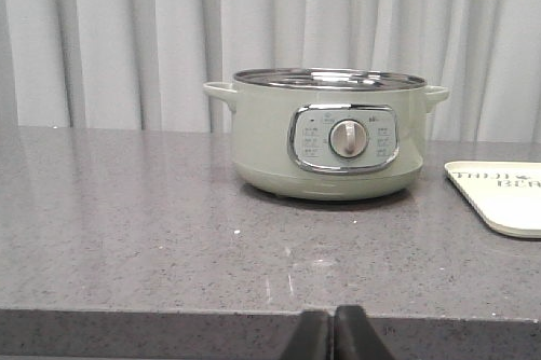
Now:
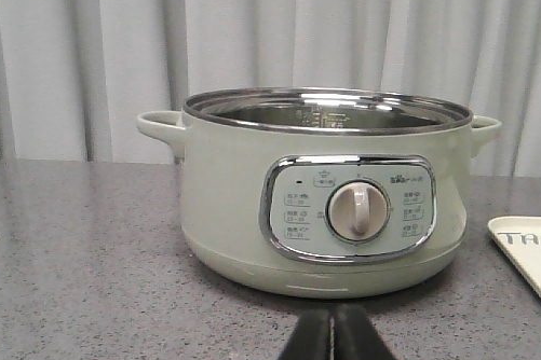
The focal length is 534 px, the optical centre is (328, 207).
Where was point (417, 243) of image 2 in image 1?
[387, 161]
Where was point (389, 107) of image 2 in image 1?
[372, 81]
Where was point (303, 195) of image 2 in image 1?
[315, 128]
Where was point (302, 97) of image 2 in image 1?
[312, 75]
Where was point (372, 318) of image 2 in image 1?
[358, 211]
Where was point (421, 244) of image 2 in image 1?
[390, 162]
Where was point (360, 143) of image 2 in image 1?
[350, 96]
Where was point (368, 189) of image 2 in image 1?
[355, 124]
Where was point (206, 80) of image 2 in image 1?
[236, 66]
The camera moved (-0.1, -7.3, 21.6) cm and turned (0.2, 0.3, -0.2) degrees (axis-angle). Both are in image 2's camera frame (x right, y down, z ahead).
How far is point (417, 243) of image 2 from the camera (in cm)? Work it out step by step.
In image 1: (387, 161)
Lens distortion: small
Without the rotation = (387, 161) rotated by (-0.2, -0.3, 0.2) degrees = (384, 163)
Shift in y = 163 - 243 = -80 px
Pixels from centre = 163 - 207 = -44 px
Depth = (focal length * move down - pixels from centre * move ahead) / shift = (534 * (-7.3) - (-44) * 21.6) / (-80) = (-3898.2 - (-950.4)) / (-80) = -2947.8 / (-80) = 36.8 cm
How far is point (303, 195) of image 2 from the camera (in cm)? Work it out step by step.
In image 1: (315, 128)
Lens distortion: small
Without the rotation = (315, 128) rotated by (-0.2, -0.3, 0.2) degrees = (312, 130)
Shift in y = 130 - 195 = -65 px
Pixels from centre = 130 - 207 = -77 px
Depth = (focal length * move down - pixels from centre * move ahead) / shift = (534 * (-7.3) - (-77) * 21.6) / (-65) = (-3898.2 - (-1663.2)) / (-65) = -2235 / (-65) = 34.4 cm
